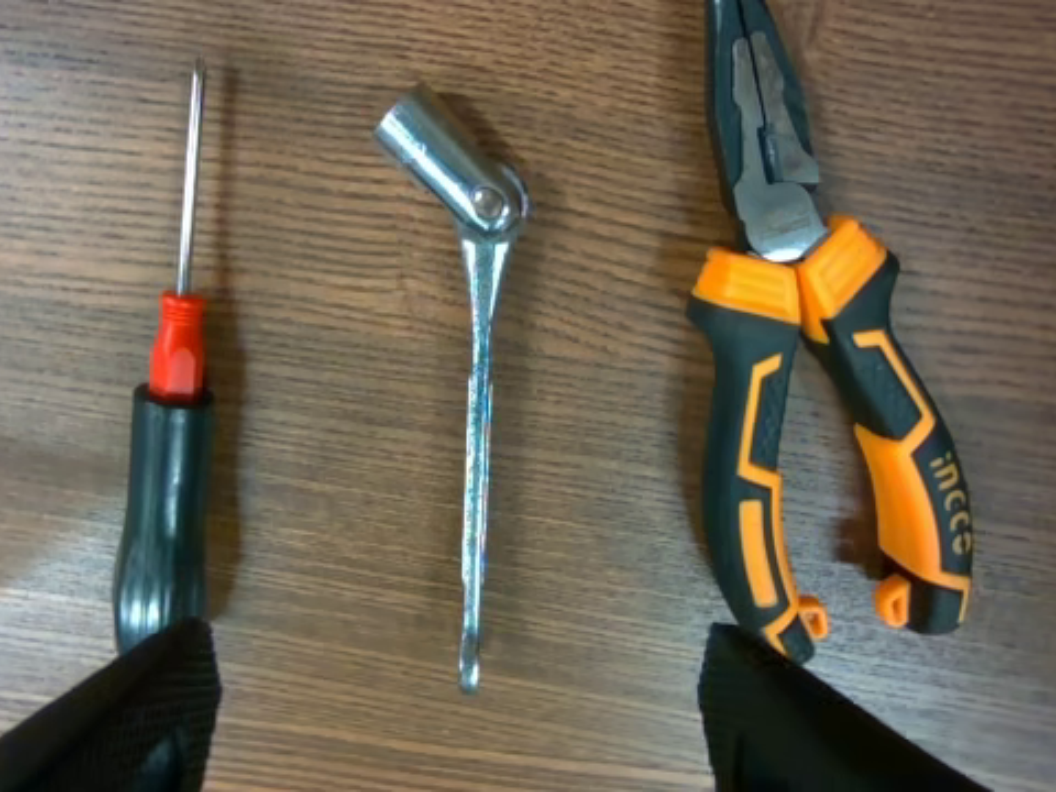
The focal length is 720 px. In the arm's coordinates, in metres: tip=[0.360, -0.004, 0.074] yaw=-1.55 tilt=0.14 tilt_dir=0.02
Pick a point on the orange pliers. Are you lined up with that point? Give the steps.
Orange pliers: pixel (892, 401)
Where the gripper would land: (461, 443)
Offset right in the image ≈ 0.091 m
Offset up in the image ≈ 0.016 m
Image right, in the arm's axes = (cos(yaw), sin(yaw)) = (cos(-1.55), sin(-1.55)) = (0.021, -1.000)
Image up, in the arm's axes = (-sin(yaw), cos(yaw)) = (1.000, 0.021)
Move = offset right × image right + offset up × image up = 0.091 × (0.021, -1.000) + 0.016 × (1.000, 0.021) = (0.018, -0.091) m
Target = tip + move = (0.360, -0.004) + (0.018, -0.091) = (0.378, -0.095) m
Length of the move = √(0.018² + (-0.091)²) = 0.093 m
Lined up (within 0.02 m)? 0.093 ≥ 0.02, so no
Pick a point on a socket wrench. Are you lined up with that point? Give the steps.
Socket wrench: pixel (476, 377)
Where the gripper would land: (461, 443)
Offset right in the image ≈ 0.003 m
Offset up in the image ≈ 0.017 m
Image right, in the arm's axes = (cos(yaw), sin(yaw)) = (cos(-1.55), sin(-1.55)) = (0.021, -1.000)
Image up, in the arm's axes = (-sin(yaw), cos(yaw)) = (1.000, 0.021)
Move = offset right × image right + offset up × image up = 0.003 × (0.021, -1.000) + 0.017 × (1.000, 0.021) = (0.017, -0.003) m
Target = tip + move = (0.360, -0.004) + (0.017, -0.003) = (0.377, -0.007) m
Length of the move = √(0.017² + (-0.003)²) = 0.017 m
Lined up (within 0.02 m)? 0.017 < 0.02, so yes
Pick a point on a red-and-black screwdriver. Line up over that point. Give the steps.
Red-and-black screwdriver: pixel (168, 476)
Where the gripper would land: (461, 443)
Offset right in the image ≈ -0.068 m
Offset up in the image ≈ -0.006 m
Image right, in the arm's axes = (cos(yaw), sin(yaw)) = (cos(-1.55), sin(-1.55)) = (0.021, -1.000)
Image up, in the arm's axes = (-sin(yaw), cos(yaw)) = (1.000, 0.021)
Move = offset right × image right + offset up × image up = -0.068 × (0.021, -1.000) + (-0.006) × (1.000, 0.021) = (-0.007, 0.068) m
Target = tip + move = (0.360, -0.004) + (-0.007, 0.068) = (0.353, 0.064) m
Length of the move = √((-0.007)² + 0.068²) = 0.068 m
Lined up to begin with (within 0.02 m)? 0.068 ≥ 0.02, so no
